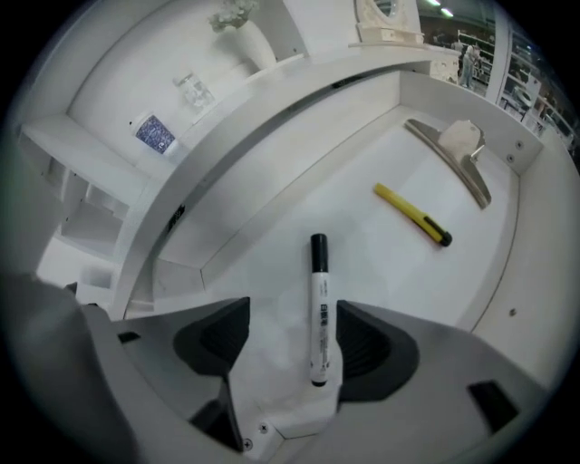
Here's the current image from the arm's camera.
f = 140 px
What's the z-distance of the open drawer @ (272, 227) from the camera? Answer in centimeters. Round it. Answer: About 18 cm
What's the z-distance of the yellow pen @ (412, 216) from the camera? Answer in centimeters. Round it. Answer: About 11 cm
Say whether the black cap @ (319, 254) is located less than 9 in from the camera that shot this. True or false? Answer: True
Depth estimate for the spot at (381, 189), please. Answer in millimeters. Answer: About 134 mm
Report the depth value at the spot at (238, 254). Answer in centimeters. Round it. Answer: About 18 cm
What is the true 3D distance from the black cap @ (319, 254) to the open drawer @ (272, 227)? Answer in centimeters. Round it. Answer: About 8 cm
